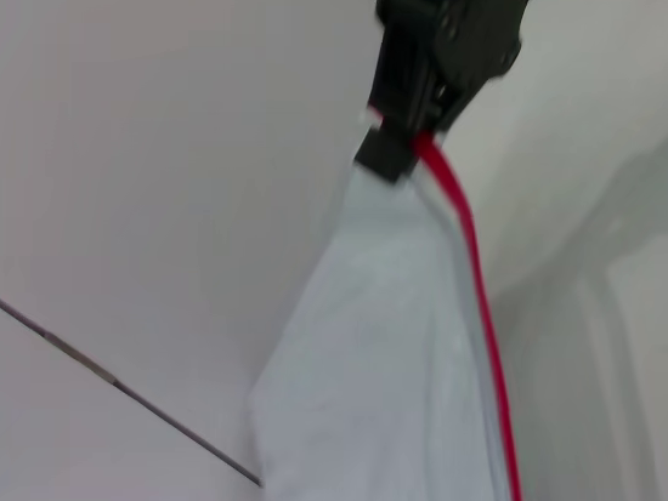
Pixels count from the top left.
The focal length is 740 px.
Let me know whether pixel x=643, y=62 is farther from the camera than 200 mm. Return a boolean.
true

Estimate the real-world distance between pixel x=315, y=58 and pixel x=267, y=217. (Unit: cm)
14 cm

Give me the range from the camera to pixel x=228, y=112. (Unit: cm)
48 cm

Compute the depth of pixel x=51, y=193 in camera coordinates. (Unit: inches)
16 in

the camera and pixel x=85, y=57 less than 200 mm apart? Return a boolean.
false

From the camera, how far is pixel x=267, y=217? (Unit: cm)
48 cm

